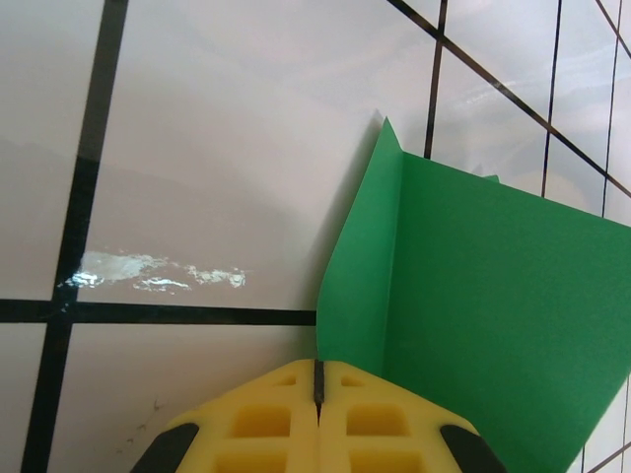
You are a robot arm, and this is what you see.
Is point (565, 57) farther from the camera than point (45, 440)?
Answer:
yes
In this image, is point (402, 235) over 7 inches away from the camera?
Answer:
no
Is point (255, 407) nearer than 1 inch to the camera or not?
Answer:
no
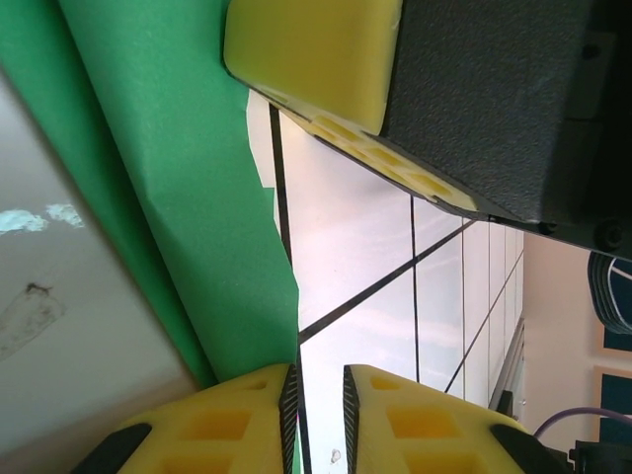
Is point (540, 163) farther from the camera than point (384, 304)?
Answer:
no
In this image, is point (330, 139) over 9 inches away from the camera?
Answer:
no
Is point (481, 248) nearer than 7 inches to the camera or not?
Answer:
no
